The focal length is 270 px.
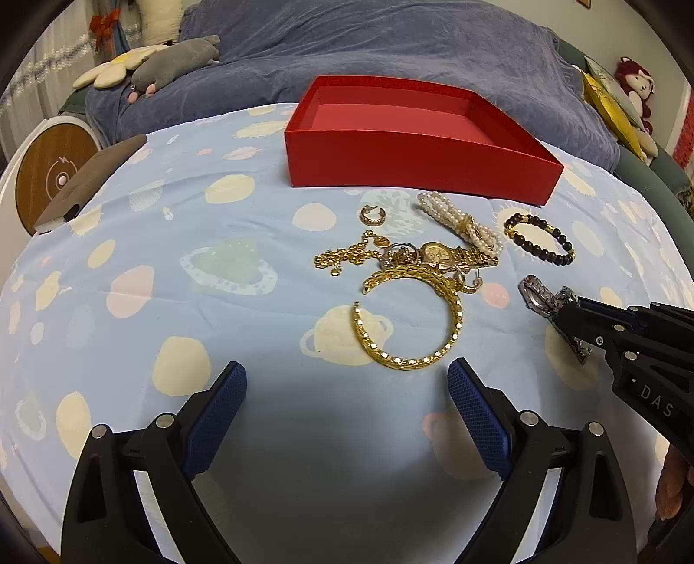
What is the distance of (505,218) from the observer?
192 millimetres

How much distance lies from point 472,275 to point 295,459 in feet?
0.470

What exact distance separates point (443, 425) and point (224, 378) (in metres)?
0.098

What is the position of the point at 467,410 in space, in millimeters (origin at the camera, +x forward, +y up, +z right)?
(91, -46, 46)

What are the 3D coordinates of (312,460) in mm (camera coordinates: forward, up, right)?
(98, -72, -16)

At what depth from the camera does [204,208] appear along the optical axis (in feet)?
0.614

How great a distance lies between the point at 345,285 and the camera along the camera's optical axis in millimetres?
149

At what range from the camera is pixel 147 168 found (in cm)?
24.2

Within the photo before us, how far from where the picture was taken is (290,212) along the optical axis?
0.183 meters

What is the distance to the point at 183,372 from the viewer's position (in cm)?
11.5

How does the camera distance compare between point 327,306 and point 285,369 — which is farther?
point 327,306

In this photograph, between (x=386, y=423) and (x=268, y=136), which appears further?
(x=268, y=136)

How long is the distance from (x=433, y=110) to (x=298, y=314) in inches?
15.18

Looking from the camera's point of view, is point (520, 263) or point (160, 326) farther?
point (520, 263)

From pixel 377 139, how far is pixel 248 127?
0.218 meters

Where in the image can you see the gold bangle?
(408, 321)

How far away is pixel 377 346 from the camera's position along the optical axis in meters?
0.129

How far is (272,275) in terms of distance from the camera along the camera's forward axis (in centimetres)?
15.2
